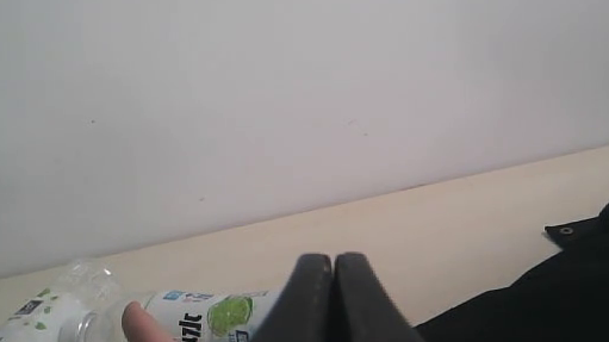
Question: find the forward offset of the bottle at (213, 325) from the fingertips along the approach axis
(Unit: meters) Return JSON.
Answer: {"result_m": 0.243}

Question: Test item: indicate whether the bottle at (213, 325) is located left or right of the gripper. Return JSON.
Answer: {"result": "left"}

